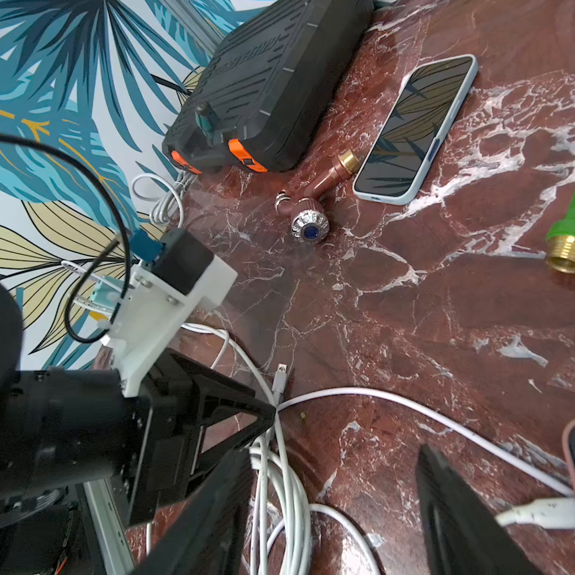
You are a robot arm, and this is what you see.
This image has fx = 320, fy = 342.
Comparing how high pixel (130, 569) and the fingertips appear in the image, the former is lower.
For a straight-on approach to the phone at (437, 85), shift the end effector 0.100 m to the right and 0.108 m up.
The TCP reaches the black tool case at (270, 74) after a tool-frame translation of 0.081 m to the left, 0.125 m up and 0.411 m forward.
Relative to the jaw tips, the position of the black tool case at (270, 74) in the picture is higher.
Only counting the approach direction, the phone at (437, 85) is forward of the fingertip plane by 0.301 m.
